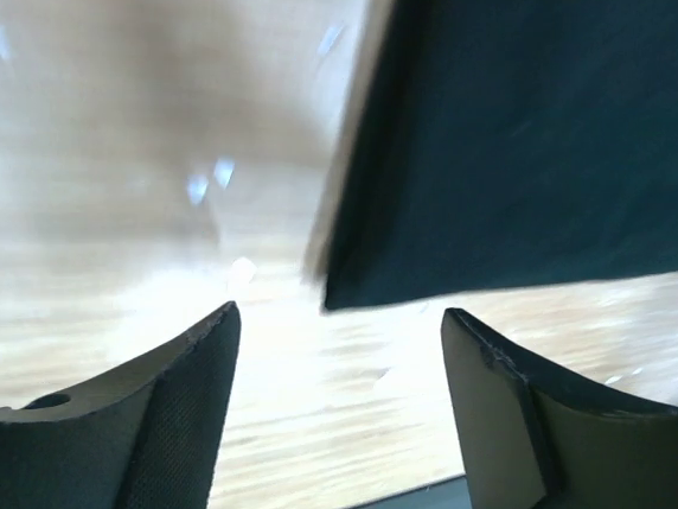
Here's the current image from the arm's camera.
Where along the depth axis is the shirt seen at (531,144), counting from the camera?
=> Around 176 mm.
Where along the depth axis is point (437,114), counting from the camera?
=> Around 155 mm.
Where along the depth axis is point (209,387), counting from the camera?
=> Around 112 mm.
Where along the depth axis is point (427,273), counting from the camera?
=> Around 203 mm.
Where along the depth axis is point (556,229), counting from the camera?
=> Around 214 mm.
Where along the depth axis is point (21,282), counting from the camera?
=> Around 148 mm.
